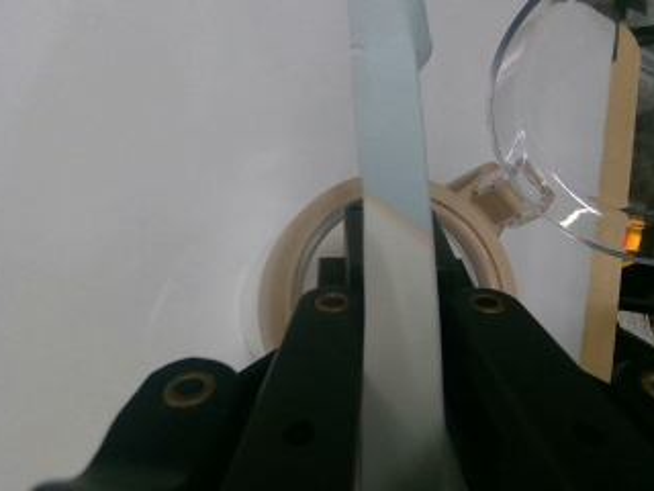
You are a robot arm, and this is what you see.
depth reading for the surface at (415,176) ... 8.1 cm
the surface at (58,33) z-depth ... 20.7 cm
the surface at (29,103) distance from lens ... 19.9 cm
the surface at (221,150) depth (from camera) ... 21.7 cm
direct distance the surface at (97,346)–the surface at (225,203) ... 8.2 cm
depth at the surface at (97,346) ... 19.0 cm
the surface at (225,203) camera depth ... 21.3 cm
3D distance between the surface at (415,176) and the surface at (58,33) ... 20.4 cm
